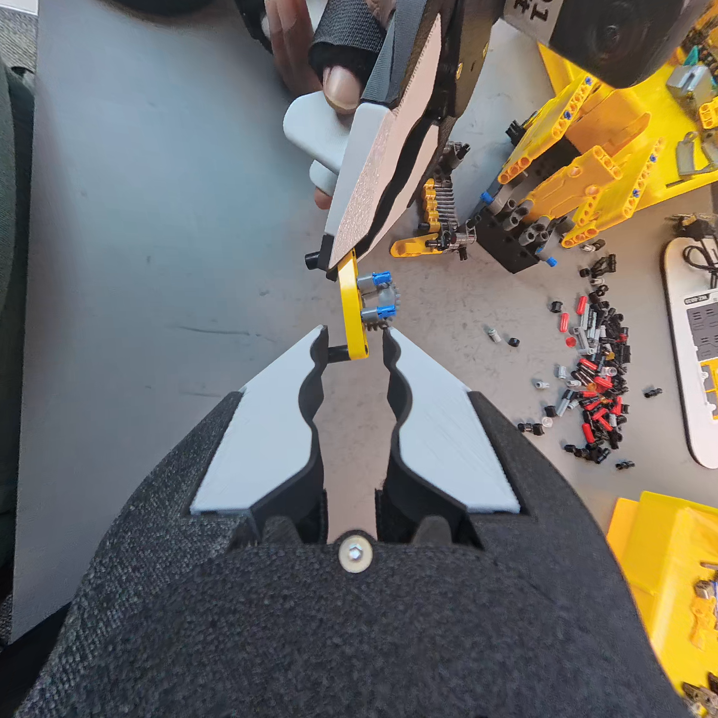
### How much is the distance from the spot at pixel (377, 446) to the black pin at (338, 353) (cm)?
8.7cm.

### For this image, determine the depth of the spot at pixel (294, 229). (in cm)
19.4cm.

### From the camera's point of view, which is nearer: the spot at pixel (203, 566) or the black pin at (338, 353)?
The spot at pixel (203, 566).

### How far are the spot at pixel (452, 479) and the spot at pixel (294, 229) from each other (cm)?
17.9cm.

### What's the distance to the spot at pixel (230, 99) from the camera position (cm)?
18.8cm.

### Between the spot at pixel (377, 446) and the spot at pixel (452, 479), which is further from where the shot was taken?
The spot at pixel (377, 446).

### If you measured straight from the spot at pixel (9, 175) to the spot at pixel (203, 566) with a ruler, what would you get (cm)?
19.0cm.

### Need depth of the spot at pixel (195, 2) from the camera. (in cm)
18.1cm.

